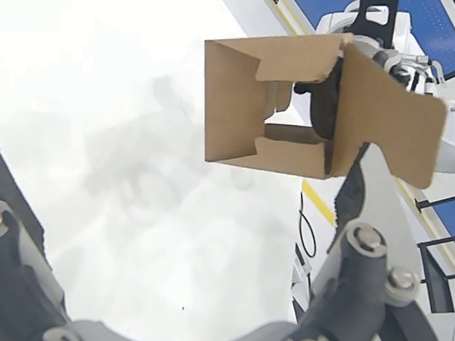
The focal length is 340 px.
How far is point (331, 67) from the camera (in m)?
0.168
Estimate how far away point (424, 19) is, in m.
2.649
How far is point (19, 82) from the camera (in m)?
0.297
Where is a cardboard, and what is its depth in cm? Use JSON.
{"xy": [249, 75], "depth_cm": 20.2}
